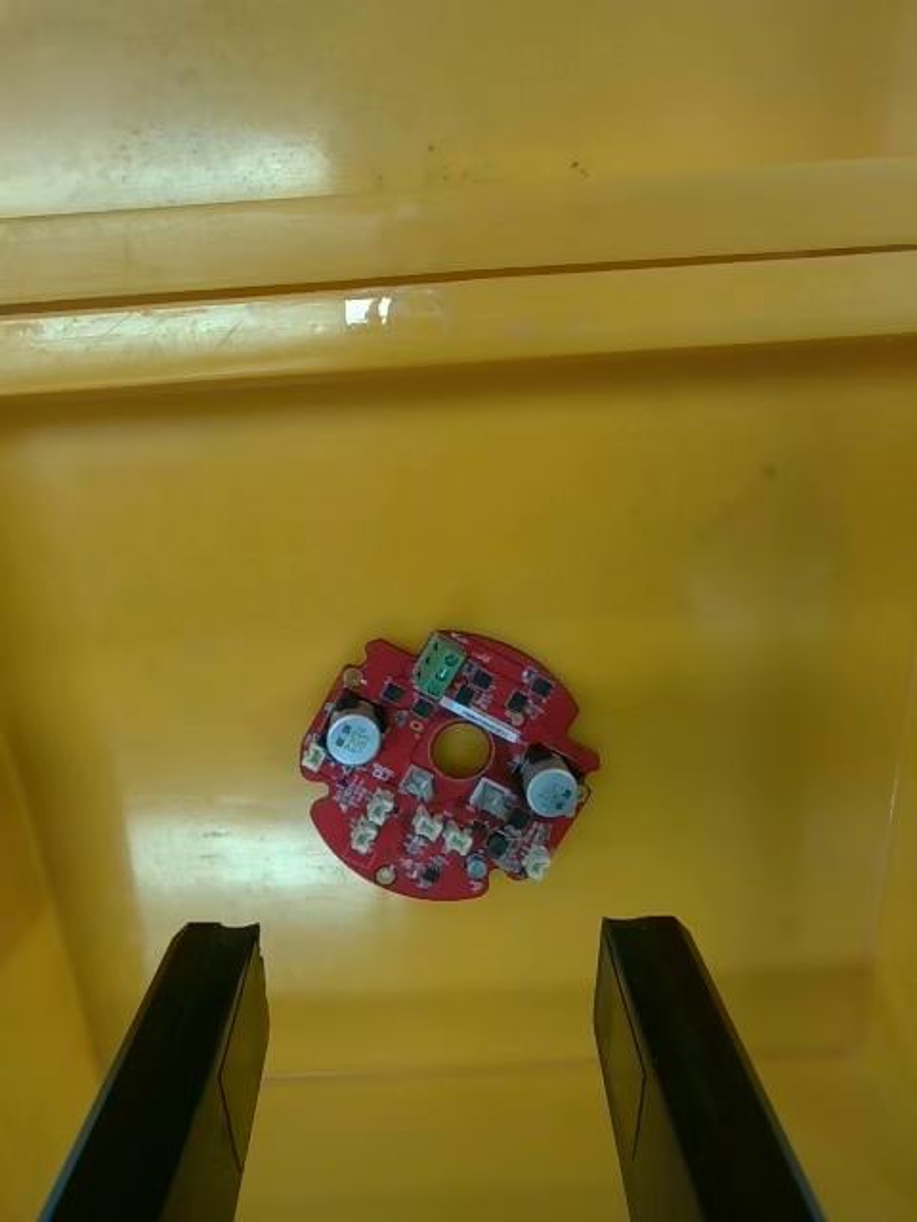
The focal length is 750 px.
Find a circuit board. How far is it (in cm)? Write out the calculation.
Location: (449, 764)
Edges: (327, 701), (564, 833)
Size in pixels = sqrt((564 - 327)**2 + (833 - 701)**2) = 271 px
Physical size ~ 8.8 cm
Distance = focal length * physical size / size in pixels = 750 * 8.8 / 271 = 24.4 cm
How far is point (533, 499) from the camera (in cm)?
22.1
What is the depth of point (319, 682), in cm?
24.0
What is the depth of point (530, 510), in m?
0.222
